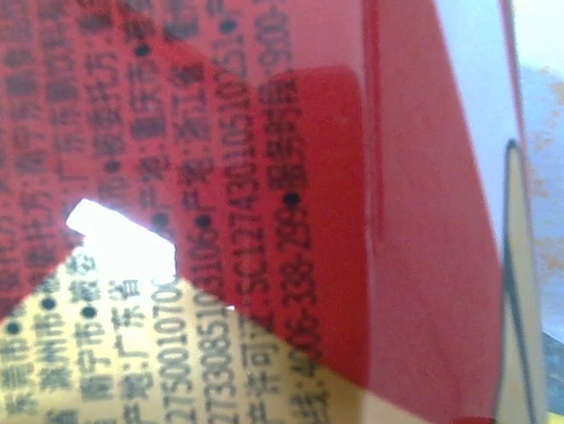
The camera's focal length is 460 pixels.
Input: distance from the surface at [544, 230] to the surface at [531, 135]?
Output: Approximately 11.4 centimetres
Input: What's the distance from my viewpoint to the surface at [531, 135]?
Output: Approximately 47.7 centimetres
Input: What's the camera's distance to the surface at [555, 238]?
Output: Approximately 51.2 centimetres
Input: depth from camera for the surface at [562, 182]
Output: Approximately 47.9 centimetres
Input: Tell me the distance between the surface at [555, 238] and the surface at [562, 182].
Output: Approximately 7.0 centimetres
Input: Looking at this photo, what's the depth of the surface at [544, 230]?
Output: Approximately 51.6 centimetres
